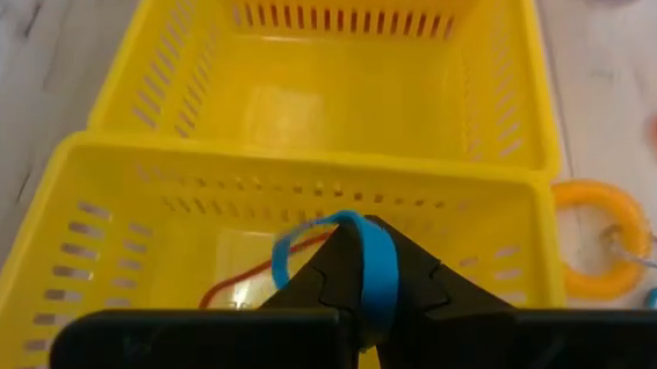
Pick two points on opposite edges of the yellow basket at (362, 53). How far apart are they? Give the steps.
Actual size: about 15.0 cm
Edges: (130, 29), (543, 65)
Size in the image = sqrt((543 - 130)^2 + (65 - 29)^2) = 415 px
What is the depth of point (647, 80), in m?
0.195
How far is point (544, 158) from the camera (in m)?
0.115
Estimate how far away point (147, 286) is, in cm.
15.3
